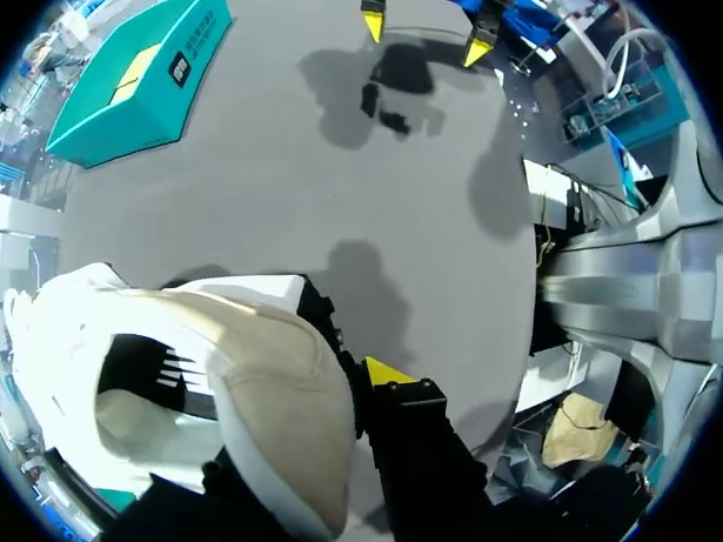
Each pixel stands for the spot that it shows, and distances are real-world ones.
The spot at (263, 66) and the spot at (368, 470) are 71.4 centimeters apart.
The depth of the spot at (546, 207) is 63.5 centimeters.
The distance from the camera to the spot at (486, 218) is 35.2 centimeters.
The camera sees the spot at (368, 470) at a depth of 31.8 centimeters.
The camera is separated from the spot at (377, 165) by 32.6 centimeters.
